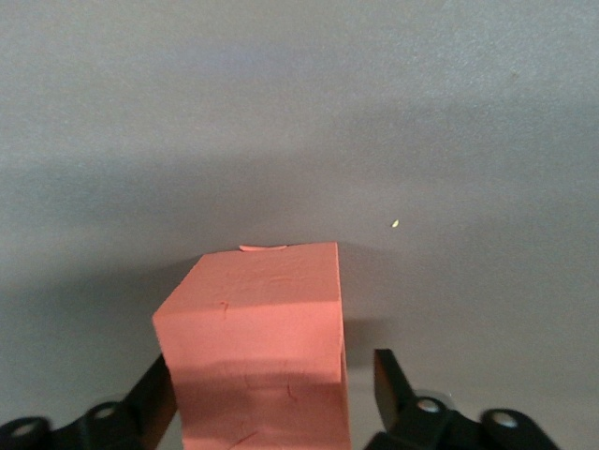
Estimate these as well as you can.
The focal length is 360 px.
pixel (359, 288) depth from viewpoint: 16.9 centimeters
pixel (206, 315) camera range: 11.5 centimeters
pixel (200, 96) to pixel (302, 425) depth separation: 2.5 centimeters
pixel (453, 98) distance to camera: 14.5 centimeters
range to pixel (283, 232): 16.3 centimeters
